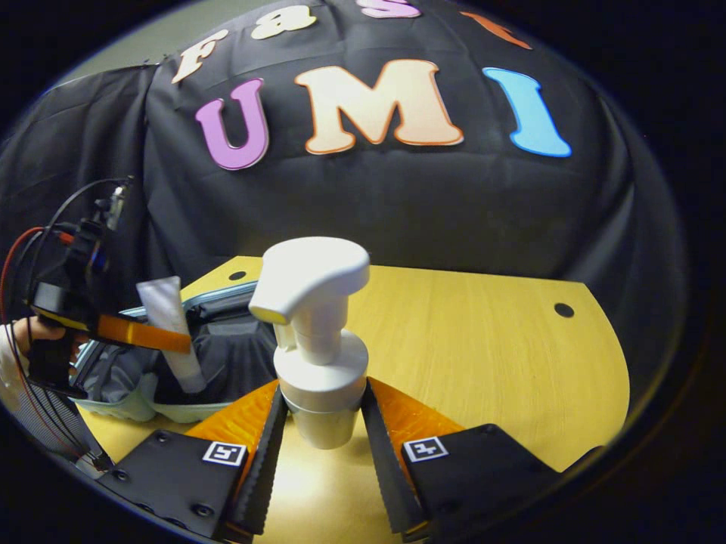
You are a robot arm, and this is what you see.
How much more remote from the camera is the spot at pixel (497, 194) than the spot at pixel (271, 361)? Don't use digits.
One hundred thirty-six millimetres
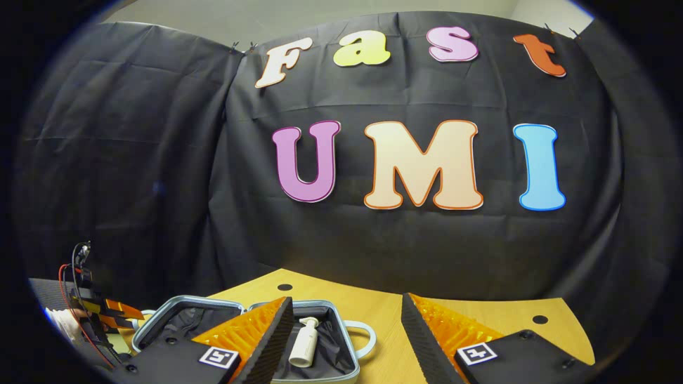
How much more remote from the camera is the spot at pixel (202, 104) than the spot at pixel (217, 306)? Don't use digits.
Four hundred eighty millimetres
